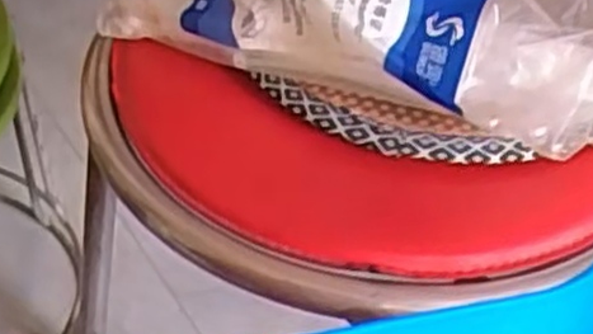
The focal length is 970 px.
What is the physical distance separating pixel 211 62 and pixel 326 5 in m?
0.11

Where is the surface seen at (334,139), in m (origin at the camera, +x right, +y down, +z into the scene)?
(0.023, -0.017, 0.575)

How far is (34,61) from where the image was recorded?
1323 millimetres

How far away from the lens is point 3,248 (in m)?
1.10

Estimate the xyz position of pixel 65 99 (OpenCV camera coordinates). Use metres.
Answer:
(-0.312, -0.091, 1.312)

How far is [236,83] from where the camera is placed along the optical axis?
607mm

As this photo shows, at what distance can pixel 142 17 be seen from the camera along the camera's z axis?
62.3 centimetres

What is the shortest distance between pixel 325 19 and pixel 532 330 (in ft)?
0.93

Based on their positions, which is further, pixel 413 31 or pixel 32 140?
pixel 32 140

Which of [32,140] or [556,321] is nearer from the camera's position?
[556,321]

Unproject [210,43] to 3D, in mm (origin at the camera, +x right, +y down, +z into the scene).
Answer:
(-54, -77, 600)

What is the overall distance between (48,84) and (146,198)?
31.37 inches

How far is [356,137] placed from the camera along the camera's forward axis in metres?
0.57

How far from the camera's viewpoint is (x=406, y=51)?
0.54 metres

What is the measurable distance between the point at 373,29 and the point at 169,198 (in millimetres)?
152

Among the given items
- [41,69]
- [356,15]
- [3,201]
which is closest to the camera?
[356,15]

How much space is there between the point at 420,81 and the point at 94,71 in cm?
25.0

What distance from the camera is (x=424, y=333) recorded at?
282 mm

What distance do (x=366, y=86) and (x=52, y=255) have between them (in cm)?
61.6

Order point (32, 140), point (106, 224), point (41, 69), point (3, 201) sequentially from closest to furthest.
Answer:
point (106, 224), point (32, 140), point (3, 201), point (41, 69)

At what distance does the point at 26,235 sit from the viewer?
1087mm

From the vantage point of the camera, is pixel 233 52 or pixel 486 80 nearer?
pixel 486 80

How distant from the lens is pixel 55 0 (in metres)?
1.35
